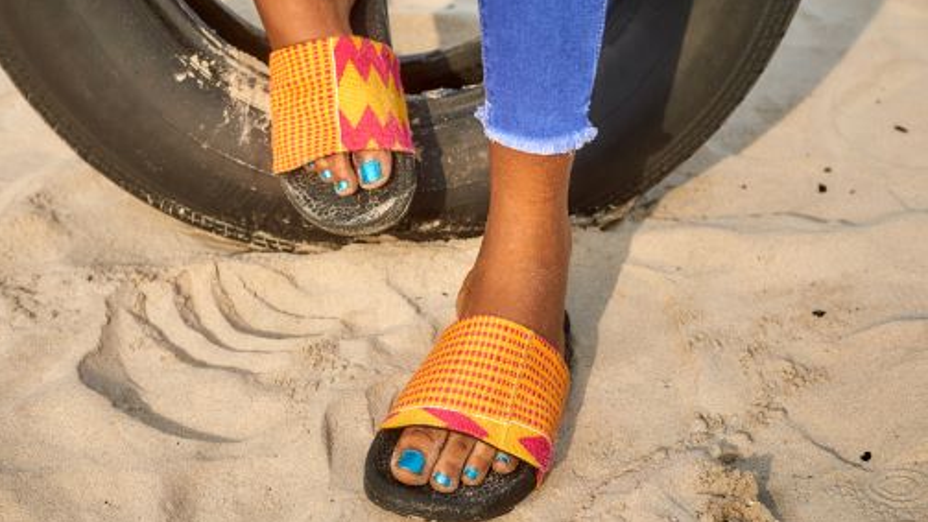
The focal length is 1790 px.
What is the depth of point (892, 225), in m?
1.529
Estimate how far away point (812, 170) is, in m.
1.647
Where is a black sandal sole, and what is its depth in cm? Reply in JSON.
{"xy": [403, 165], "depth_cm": 137.7}
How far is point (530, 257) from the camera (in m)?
1.307
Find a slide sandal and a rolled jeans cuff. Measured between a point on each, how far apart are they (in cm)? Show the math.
Slide sandal: pixel (344, 117), depth ≈ 135.6 cm
Rolled jeans cuff: pixel (535, 139), depth ≈ 123.8 cm
Difference in the image plane ≈ 13.8 cm
Depth difference = 135.6 - 123.8 = 11.8 cm
Total distance = sqrt(difference in the image plane^2 + depth difference^2) = sqrt(13.8^2 + 11.8^2) = 18.2 cm
